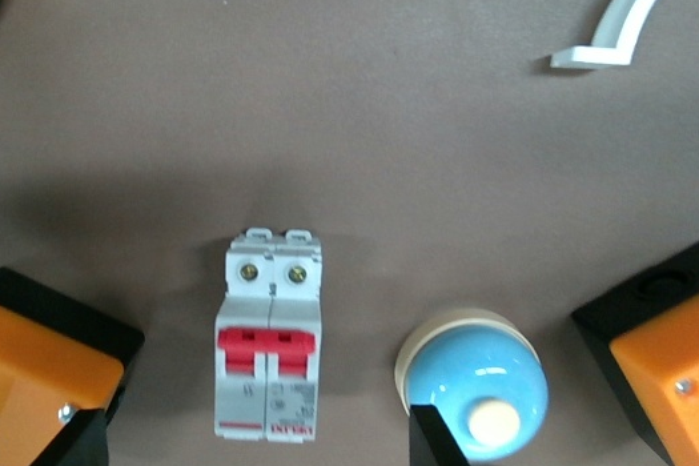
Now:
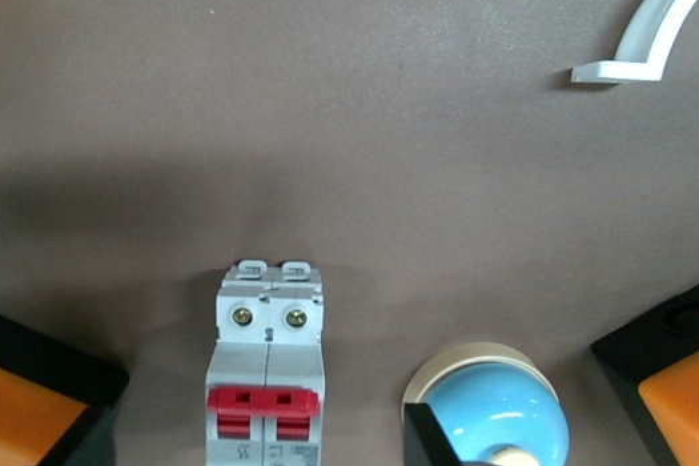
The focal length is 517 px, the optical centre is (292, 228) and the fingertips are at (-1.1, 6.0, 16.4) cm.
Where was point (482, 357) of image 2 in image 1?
[469, 320]
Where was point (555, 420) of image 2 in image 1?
[536, 378]
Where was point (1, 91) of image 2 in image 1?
[35, 72]
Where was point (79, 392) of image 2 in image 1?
[102, 344]
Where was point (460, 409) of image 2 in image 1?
[446, 365]
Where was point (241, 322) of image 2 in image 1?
[248, 277]
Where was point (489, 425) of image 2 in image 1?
[473, 380]
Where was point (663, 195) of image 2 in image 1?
[637, 172]
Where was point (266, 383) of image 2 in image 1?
[269, 325]
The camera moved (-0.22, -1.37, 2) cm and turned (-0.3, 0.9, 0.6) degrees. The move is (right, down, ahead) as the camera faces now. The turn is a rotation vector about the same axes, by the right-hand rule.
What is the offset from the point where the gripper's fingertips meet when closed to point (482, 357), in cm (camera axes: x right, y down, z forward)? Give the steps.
In image 1: (469, 320)
Lens distortion: small
With the camera's turn undone = (469, 320) rotated by (0.3, -0.9, -0.6) degrees = (461, 315)
Shift in y = 315 − 357 = -42 px
Pixels from centre = 315 − 228 = 87 px
Depth = (focal length × move down − pixels from centre × move ahead) / shift = (517 × (-1.37) − 87 × 2) / (-42) = (-708.29 − 174) / (-42) = -882.29 / (-42) = 21.0 cm
Right of the camera = (x − centre x) × depth / focal length = (482 − 292) × 21.0 / 517 = 7.7 cm
Down from the camera = (y − centre y) × depth / focal length = (357 − 228) × 21.0 / 517 = 5.2 cm
Offset = (right, down, depth) − fingertips = (7.7, 5.2, 21.0) − (-1.1, 6.0, 16.4) = (8.8, -0.8, 4.6) cm
If I closed now, would that point be between the fingertips? no
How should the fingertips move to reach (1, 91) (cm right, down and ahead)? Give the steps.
In image 1: (35, 72)
Lens distortion: small
With the camera's turn undone = (35, 72) rotated by (0.3, -0.9, -0.6) degrees = (23, 71)
Shift in x = 23 − 1 = 22 px
Pixels from centre = 23 − 292 = -269 px
Depth = (focal length × move right − pixels from centre × move ahead) / shift = (517 × (-0.22) − (-269) × 2) / 22 = (-113.74 − (-538)) / 22 = 424.26 / 22 = 19.3 cm
Right of the camera ≈ -11.0 cm
Down from the camera ≈ -5.2 cm
Offset = (right, down, depth) − fingertips = (-11.0, -5.2, 19.3) − (-1.1, 6.0, 16.4) = (-9.9, -11.2, 2.9) cm
If I closed now, would that point be between the fingertips? no
